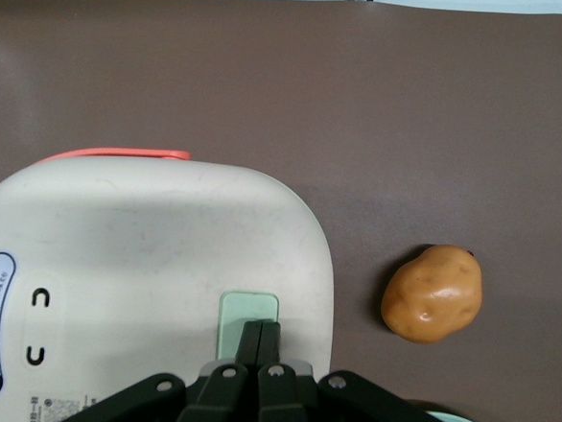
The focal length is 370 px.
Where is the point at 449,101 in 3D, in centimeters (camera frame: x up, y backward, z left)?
(10.6, -34.8, -16.2)

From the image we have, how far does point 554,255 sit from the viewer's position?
337 millimetres

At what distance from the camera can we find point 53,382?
164 mm

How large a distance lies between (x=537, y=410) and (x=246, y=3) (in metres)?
0.470

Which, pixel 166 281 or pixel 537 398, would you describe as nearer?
pixel 166 281

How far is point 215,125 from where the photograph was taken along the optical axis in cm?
35.6

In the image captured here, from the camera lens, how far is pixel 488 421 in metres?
0.331

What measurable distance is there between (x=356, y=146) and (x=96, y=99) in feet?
0.842

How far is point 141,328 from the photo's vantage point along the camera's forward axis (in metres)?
0.163

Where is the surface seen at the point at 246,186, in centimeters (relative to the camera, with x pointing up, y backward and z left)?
(1.2, -17.7, 1.6)

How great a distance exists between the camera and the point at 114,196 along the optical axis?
169 millimetres

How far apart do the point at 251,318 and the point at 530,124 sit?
0.338 m

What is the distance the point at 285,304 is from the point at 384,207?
0.691ft

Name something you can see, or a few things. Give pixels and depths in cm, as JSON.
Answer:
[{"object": "button", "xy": [248, 313], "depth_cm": 16.1}, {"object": "brown potato", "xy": [433, 293], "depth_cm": 28.7}]

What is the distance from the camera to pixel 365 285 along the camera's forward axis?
343mm

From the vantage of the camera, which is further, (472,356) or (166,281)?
(472,356)

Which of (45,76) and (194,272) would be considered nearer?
(194,272)

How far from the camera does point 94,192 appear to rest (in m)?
0.170
